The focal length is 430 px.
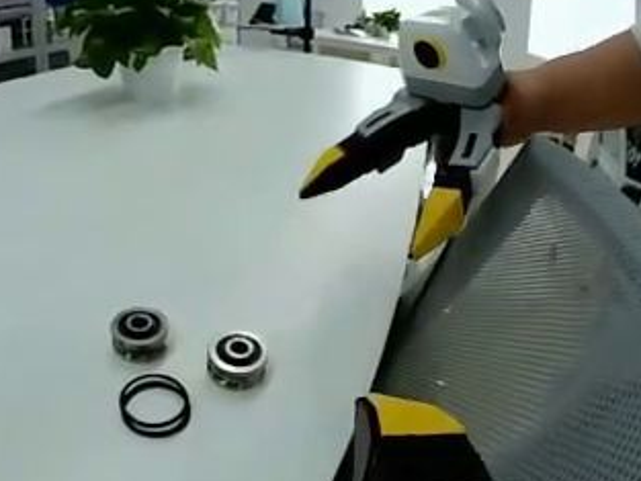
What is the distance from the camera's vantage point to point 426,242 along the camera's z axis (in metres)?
0.248

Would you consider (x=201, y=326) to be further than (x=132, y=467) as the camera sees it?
Yes

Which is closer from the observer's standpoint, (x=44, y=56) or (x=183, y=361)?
(x=183, y=361)

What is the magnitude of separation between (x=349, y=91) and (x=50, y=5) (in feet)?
8.601

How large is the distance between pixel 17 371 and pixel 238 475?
0.169 metres

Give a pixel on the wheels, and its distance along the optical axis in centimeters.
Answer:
(140, 332), 27.8 centimeters

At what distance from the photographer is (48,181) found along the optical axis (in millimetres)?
484

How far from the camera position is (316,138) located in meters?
0.767

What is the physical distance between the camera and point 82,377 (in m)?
0.254

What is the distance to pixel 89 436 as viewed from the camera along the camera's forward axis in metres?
0.217

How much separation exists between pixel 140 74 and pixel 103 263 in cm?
63.3

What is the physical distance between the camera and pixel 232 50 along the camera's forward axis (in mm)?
1758

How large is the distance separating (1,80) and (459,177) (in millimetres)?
3118

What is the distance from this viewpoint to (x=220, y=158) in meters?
0.628

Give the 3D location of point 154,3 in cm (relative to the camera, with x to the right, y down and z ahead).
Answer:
(-31.5, -49.5, 75.0)

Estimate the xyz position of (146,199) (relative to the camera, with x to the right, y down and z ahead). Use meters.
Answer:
(-0.207, -0.049, 0.486)

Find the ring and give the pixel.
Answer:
(156,406)

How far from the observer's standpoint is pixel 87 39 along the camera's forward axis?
0.746 m

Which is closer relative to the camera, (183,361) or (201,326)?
(183,361)
